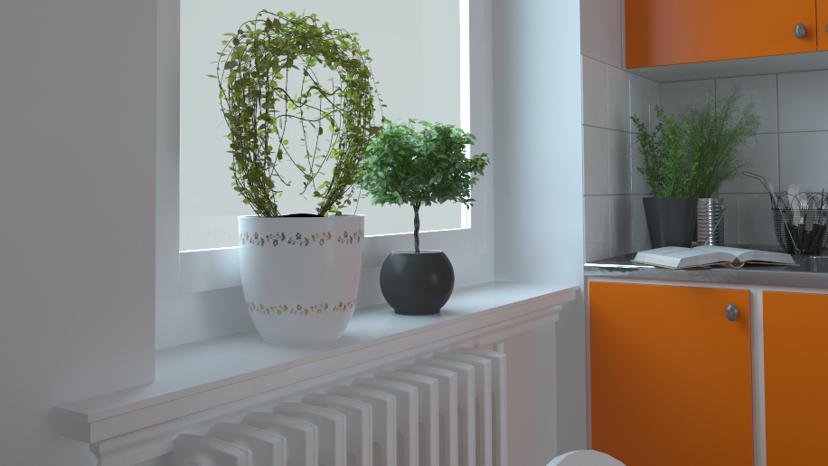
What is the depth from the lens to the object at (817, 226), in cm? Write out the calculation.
Edge pixels: (817, 198), (816, 253)
Actual size across the line of sight: about 16.1 cm
Apparent size = sqrt((817 - 816)^2 + (253 - 198)^2) = 55 px
Focal length: about 800 px
Distance = focal length * actual size / apparent size = 800 * 16.1 / 55 = 234.2 cm
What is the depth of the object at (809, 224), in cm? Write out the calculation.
Edge pixels: (801, 185), (801, 254)
Actual size across the line of sight: about 20.0 cm
Apparent size = 254 - 185 = 69 px
Distance = focal length * actual size / apparent size = 800 * 20.0 / 69 = 231.9 cm
